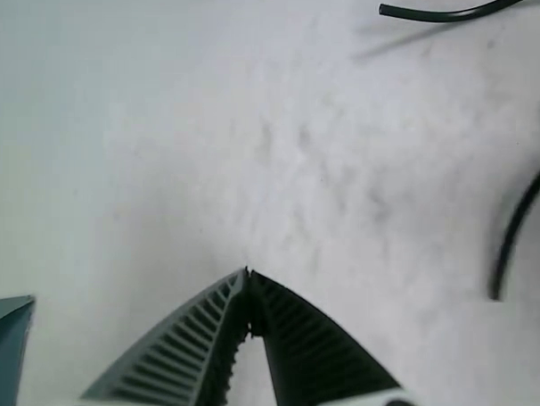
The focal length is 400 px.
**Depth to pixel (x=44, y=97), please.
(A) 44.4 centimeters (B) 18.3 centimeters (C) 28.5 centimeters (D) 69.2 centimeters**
C

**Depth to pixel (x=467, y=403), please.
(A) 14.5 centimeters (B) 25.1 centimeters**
A

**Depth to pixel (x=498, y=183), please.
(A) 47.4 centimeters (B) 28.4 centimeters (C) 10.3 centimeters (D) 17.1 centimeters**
D

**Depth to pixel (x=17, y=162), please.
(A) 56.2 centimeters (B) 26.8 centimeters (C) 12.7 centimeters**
B

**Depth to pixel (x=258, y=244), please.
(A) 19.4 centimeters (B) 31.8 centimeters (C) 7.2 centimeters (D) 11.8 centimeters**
A

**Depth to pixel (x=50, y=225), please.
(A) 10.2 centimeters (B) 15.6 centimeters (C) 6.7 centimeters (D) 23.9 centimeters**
D

